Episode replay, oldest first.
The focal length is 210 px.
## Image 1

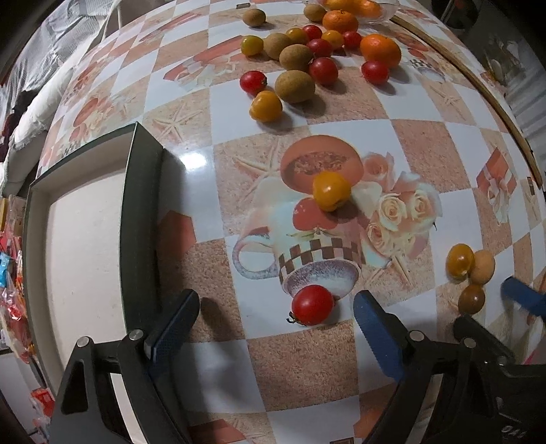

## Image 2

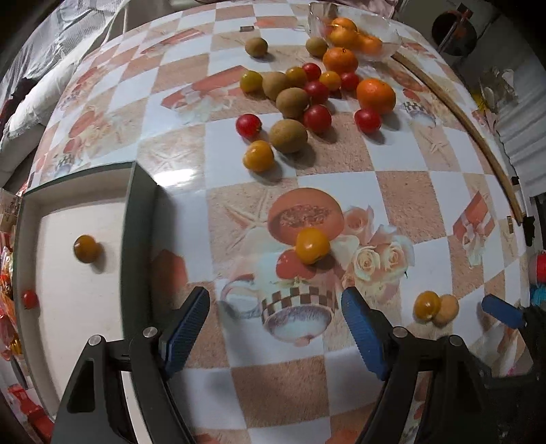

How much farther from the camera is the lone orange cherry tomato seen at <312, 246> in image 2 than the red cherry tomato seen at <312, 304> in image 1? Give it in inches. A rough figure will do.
1 inch.
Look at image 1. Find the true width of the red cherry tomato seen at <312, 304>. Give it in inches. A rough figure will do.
Roughly 1 inch.
